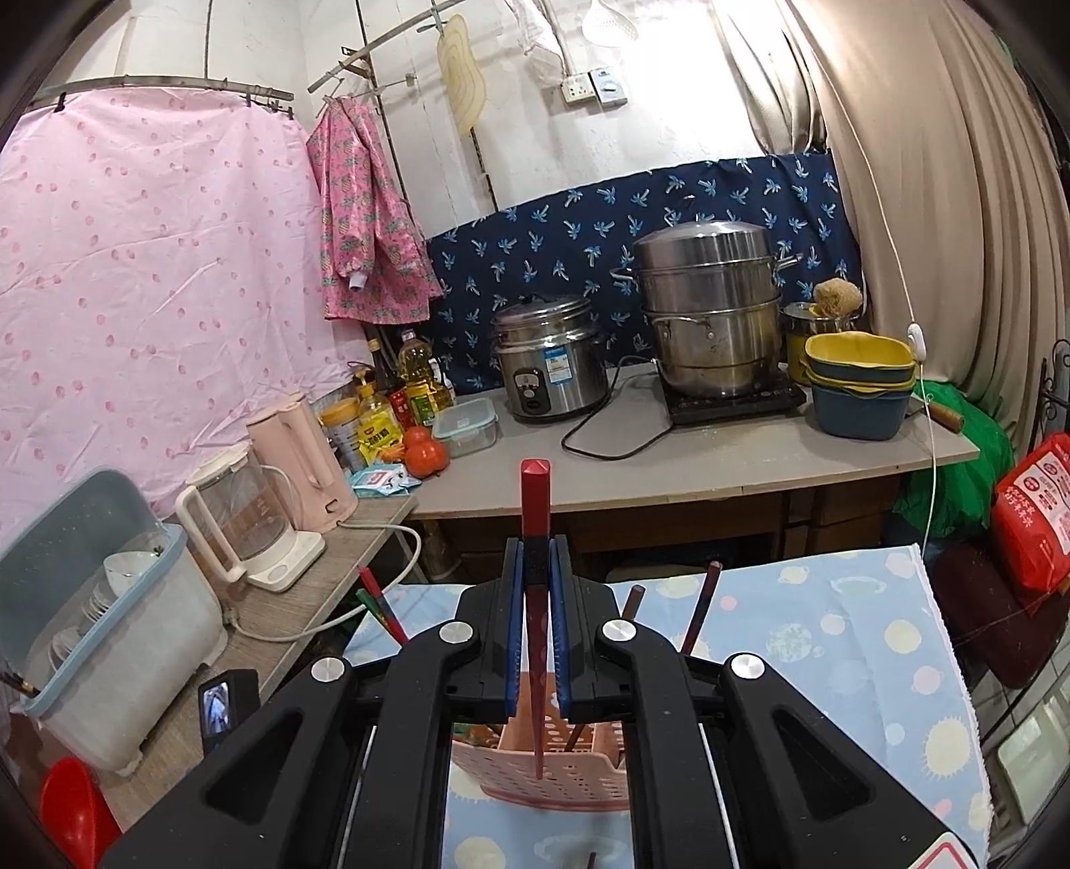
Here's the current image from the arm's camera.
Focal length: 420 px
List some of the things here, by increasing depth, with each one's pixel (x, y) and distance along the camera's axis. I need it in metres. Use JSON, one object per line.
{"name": "pink plastic basket", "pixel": [587, 777], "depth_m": 0.211}
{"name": "blue plastic dish bin", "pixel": [879, 416], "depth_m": 0.511}
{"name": "glass electric kettle", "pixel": [229, 508], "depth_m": 0.523}
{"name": "pink electric kettle", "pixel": [287, 436], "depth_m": 0.612}
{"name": "stainless steel steamer pot", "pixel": [709, 291], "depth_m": 0.642}
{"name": "red tomato", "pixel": [423, 458], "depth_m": 0.839}
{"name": "silver rice cooker", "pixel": [549, 353], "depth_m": 0.862}
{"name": "clear plastic container", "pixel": [469, 426], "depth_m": 0.879}
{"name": "cooking oil bottle", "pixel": [426, 394], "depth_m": 1.028}

